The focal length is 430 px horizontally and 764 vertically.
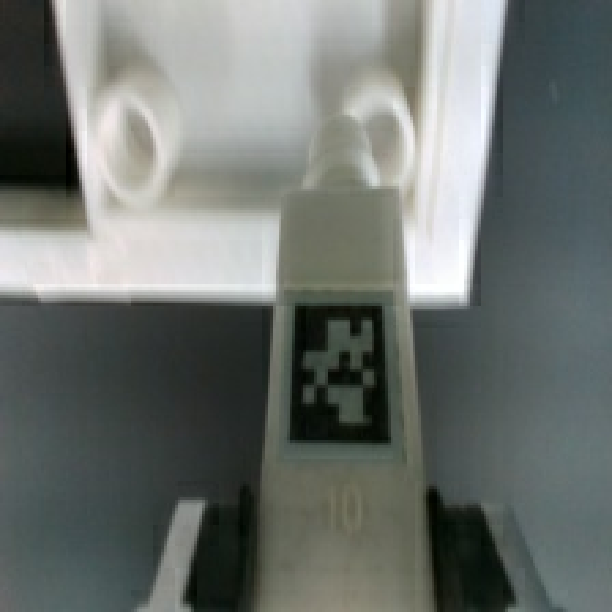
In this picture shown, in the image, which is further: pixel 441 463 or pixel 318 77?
pixel 441 463

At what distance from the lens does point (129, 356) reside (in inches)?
10.68

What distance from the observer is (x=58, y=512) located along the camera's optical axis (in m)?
0.315

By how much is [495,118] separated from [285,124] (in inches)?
4.14

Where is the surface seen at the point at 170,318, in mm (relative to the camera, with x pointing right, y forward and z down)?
(-84, 261, 6)

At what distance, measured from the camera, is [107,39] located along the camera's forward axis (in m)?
0.216

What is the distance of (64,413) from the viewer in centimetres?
28.8

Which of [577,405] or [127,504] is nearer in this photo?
[577,405]

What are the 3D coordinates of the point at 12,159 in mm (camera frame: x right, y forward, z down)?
(-164, 238, -44)

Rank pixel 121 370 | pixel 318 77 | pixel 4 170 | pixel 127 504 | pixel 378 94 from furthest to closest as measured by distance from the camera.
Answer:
1. pixel 127 504
2. pixel 121 370
3. pixel 4 170
4. pixel 318 77
5. pixel 378 94

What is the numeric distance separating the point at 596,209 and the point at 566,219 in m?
0.015

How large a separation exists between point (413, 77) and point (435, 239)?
0.046 m

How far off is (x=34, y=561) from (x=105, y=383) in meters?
0.127

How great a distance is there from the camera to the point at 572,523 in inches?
11.46

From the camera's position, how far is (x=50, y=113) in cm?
22.9

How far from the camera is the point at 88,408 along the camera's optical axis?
0.935ft

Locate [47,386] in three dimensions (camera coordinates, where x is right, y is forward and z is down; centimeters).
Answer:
(-17.1, 28.2, 3.1)

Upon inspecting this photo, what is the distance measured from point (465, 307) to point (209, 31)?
16.2cm

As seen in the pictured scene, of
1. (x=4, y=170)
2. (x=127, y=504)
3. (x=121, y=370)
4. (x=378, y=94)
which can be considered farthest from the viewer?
(x=127, y=504)

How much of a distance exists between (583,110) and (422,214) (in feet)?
0.285

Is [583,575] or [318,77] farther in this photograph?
[583,575]

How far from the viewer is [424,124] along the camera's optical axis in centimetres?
19.0

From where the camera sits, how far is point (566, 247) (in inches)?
9.17
